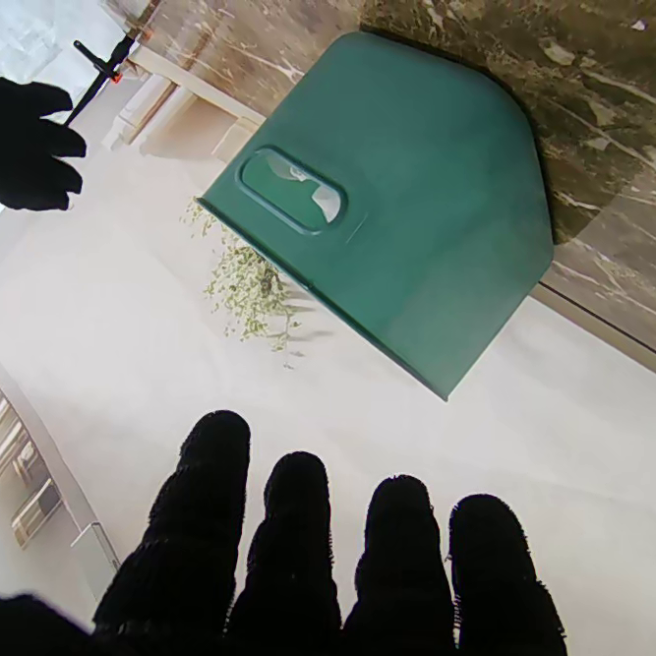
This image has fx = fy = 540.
Tell me if the green container would slide into a 8 cm opening without touching the sides. Reply YES or NO. NO.
Report the depth value at the green container. Report lengths in centimetres. Roughly is fine. 28 cm.
